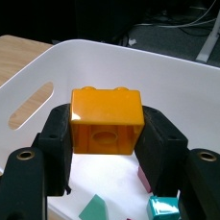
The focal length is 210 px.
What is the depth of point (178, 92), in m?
0.237
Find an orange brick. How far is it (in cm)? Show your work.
Location: (107, 127)
Edge pixels: (71, 120), (145, 122)
Span in pixels = √((145 - 71)² + (122 - 120)²) = 74 px
True span ≈ 3.2 cm
Depth = focal length · true span / span in pixels = 210 · 3.2 / 74 = 9.1 cm
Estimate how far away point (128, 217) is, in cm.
25.6
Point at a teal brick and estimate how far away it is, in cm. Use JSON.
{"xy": [161, 209], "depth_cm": 23.0}
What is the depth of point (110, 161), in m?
0.307
